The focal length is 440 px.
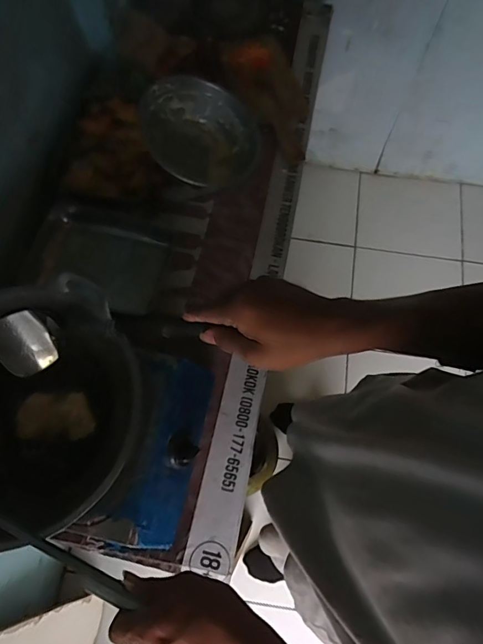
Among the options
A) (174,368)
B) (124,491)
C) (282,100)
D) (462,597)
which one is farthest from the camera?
(282,100)

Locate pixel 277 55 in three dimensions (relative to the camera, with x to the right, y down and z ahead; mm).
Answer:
(88, -654, 1083)

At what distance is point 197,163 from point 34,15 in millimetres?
446

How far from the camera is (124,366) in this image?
2.005 feet

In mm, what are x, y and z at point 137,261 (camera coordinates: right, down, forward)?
(-205, -119, 866)

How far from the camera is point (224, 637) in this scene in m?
0.374

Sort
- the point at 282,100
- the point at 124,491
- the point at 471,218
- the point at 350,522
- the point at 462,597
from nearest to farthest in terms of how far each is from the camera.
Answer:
1. the point at 462,597
2. the point at 350,522
3. the point at 124,491
4. the point at 282,100
5. the point at 471,218

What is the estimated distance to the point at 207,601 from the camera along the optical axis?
1.306 ft

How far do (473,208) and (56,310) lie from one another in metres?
1.578

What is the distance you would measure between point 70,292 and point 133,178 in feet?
1.250

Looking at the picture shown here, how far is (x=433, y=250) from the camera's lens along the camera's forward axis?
1617 millimetres

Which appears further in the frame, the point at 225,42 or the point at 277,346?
the point at 225,42

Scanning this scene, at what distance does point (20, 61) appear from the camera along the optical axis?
2.973 feet

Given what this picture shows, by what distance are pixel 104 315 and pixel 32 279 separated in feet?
0.991

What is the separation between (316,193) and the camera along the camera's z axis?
1742mm

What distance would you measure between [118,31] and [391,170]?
1.105 metres

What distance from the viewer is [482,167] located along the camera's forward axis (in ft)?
5.250

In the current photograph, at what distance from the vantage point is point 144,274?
86.0cm

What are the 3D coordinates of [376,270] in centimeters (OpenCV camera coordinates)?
(50.4, -19.1, 164.1)

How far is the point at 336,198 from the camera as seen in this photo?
1735 millimetres

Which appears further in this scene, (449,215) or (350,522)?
(449,215)

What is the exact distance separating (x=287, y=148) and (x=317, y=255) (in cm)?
72.4
